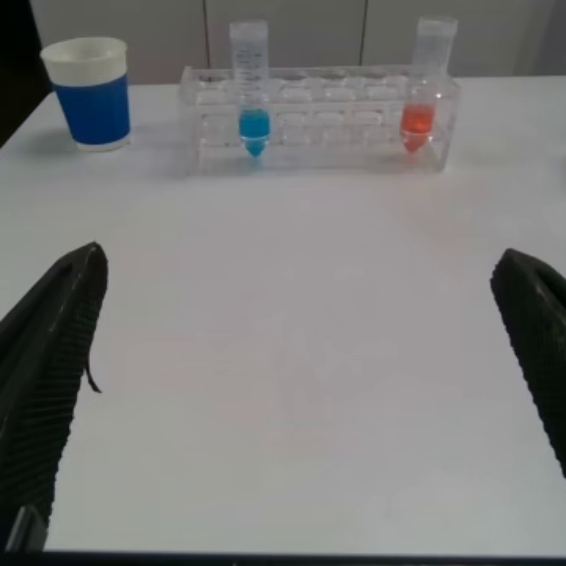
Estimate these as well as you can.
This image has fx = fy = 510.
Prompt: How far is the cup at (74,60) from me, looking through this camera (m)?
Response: 0.441 m

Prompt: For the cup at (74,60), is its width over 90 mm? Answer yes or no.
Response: no

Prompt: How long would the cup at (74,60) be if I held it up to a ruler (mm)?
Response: 107 mm

